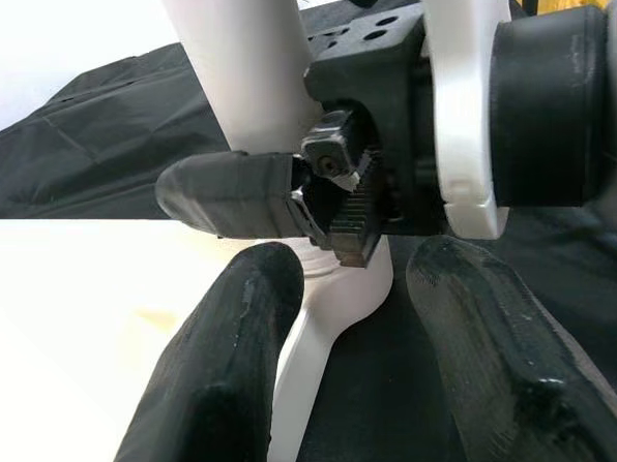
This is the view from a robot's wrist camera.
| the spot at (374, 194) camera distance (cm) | 11.4 |
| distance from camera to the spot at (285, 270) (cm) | 9.3 |
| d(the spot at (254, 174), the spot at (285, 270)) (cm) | 3.7 |
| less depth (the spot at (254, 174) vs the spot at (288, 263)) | spot at (288, 263) |
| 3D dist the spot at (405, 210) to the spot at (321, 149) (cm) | 3.1 |
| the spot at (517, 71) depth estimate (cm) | 8.9 |
